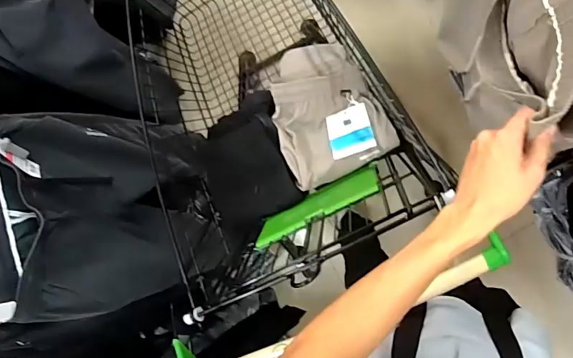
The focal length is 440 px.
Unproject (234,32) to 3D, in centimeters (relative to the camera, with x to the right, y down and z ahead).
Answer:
(-15.2, -39.6, 114.7)

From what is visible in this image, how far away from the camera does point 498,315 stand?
0.550 meters

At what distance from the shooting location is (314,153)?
914 mm

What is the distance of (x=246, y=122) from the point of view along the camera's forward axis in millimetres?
946

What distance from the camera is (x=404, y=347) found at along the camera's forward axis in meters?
0.461

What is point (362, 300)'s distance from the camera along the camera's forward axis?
40.7cm

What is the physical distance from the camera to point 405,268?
1.339 feet

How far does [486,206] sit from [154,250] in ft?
2.203

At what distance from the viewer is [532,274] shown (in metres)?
1.334

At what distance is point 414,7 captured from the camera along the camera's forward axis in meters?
1.457

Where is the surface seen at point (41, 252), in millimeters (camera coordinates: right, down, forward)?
(-388, 112, 600)

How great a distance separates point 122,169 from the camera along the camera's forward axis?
837 millimetres

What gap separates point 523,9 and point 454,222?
28.7 centimetres

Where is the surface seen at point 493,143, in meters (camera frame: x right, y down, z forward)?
(0.199, -0.035, 0.389)
